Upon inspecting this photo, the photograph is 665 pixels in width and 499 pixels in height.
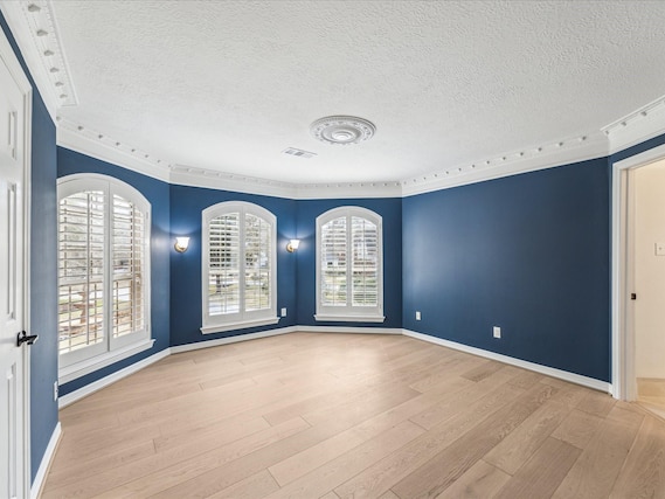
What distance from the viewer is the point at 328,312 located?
17.8 ft

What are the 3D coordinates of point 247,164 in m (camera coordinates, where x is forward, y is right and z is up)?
(4.15, -1.10, 1.11)

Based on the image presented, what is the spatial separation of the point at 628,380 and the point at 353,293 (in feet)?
11.6

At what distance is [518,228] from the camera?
3.68 m

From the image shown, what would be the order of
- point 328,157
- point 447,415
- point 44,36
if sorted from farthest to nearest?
point 328,157 → point 447,415 → point 44,36

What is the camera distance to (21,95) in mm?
1716

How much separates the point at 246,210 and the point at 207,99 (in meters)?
2.62

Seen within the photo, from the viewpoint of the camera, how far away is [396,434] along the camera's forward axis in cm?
237

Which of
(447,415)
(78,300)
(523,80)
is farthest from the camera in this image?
(78,300)

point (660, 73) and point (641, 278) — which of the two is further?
point (641, 278)

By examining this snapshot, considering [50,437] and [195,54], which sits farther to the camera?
[50,437]

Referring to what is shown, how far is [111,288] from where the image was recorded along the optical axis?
3441mm

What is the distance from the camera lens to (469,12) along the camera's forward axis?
1505 millimetres

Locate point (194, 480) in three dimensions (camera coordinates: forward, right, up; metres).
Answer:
(1.94, -0.83, -1.40)

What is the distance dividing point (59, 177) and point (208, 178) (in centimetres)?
187

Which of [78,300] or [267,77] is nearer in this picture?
[267,77]

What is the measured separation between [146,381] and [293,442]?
2053 mm

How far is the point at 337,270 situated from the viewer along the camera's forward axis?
5.41 metres

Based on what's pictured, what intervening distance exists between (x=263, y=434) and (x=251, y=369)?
1.39 m

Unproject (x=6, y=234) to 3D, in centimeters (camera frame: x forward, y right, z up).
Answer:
(153, -151, 7)

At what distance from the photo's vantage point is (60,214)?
293 centimetres

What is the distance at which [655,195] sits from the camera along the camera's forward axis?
122 inches

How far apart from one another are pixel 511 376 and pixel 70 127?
5046 mm
